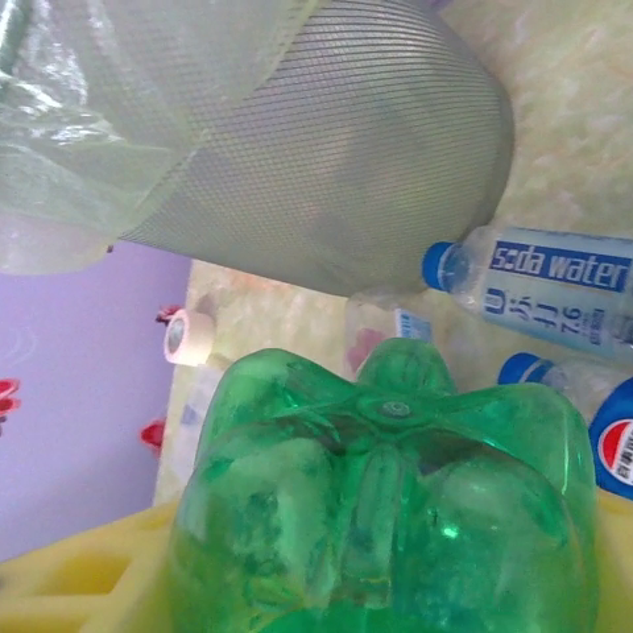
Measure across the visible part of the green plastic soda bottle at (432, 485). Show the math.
Physical size ~ 5.4 cm
Opposite edges: (187, 485), (595, 485)
Size in pixels = 595 - 187 = 408 px
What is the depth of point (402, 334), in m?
0.33
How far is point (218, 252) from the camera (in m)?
0.31
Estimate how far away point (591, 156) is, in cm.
31.4
